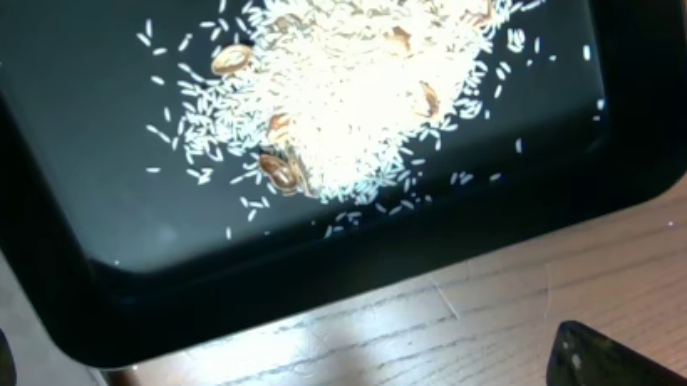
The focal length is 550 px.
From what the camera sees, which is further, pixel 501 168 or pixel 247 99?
pixel 501 168

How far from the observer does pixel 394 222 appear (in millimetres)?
261

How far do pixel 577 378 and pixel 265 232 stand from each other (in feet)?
0.587

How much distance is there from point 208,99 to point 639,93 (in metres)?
0.181

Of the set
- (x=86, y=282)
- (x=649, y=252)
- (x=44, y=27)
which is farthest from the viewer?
(x=649, y=252)

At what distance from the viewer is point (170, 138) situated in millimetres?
235

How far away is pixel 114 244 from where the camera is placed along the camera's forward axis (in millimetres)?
249

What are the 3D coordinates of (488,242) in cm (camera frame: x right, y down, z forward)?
(5.9, 2.0, 23.6)

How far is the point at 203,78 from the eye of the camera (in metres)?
0.227

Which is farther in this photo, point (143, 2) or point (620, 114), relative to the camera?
point (620, 114)

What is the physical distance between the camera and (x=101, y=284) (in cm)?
25.4

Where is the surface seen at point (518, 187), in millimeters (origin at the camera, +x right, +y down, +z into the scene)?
(79, -3, 261)

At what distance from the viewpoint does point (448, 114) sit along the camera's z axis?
24.7cm

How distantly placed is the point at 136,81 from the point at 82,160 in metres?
0.045

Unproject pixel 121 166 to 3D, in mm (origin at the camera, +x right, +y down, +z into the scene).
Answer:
(-101, -12, 236)

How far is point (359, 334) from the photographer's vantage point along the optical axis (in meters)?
0.285

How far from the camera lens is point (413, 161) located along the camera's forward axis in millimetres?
253

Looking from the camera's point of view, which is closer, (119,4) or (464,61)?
(119,4)

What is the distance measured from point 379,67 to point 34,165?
6.28 inches

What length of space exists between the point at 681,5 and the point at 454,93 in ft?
0.273

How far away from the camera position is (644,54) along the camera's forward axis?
9.07 inches

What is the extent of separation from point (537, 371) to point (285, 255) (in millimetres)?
151

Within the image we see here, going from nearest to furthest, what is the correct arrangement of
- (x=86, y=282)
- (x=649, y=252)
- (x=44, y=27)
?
(x=44, y=27)
(x=86, y=282)
(x=649, y=252)
